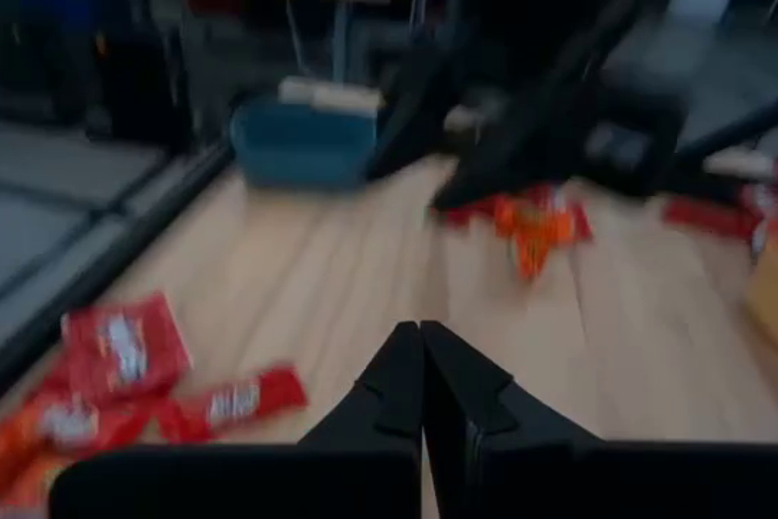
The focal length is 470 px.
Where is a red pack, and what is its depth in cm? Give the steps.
Pixel: (203, 415)
Edges: (162, 431), (301, 382)
Size in pixels = sqrt((301 - 162)^2 + (431 - 382)^2) = 147 px
Actual size ≈ 9.0 cm
Distance = focal length * actual size / size in pixels = 470 * 9.0 / 147 = 28.8 cm
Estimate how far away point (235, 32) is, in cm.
322.5
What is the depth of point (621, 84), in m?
0.208
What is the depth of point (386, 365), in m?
0.081
